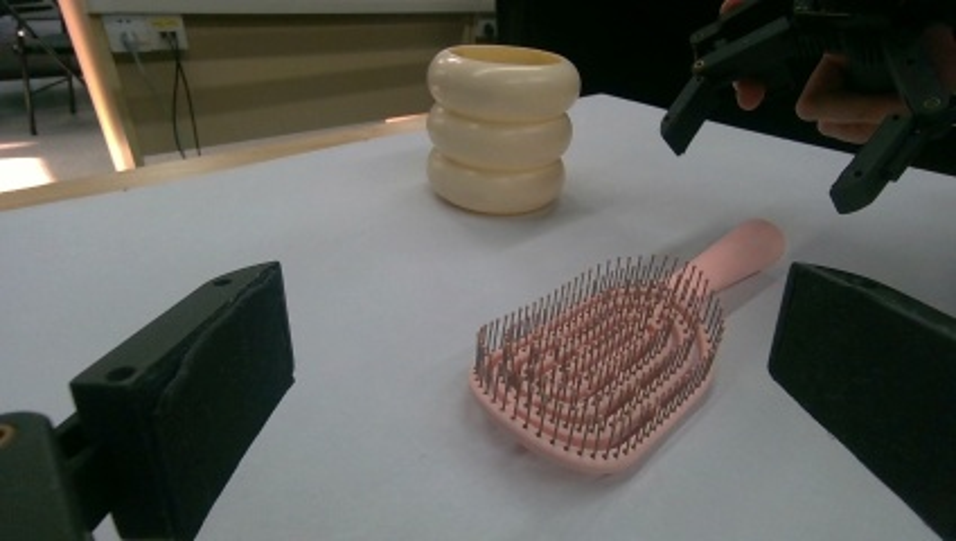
[request] Looking at the cream holder located at 503,86, how wide is it in inches?
[reply] 3.8
[request] Judging from the image, how far is the pink brush located at 591,375 from the cream holder located at 503,86 in inches?
[reply] 7.3
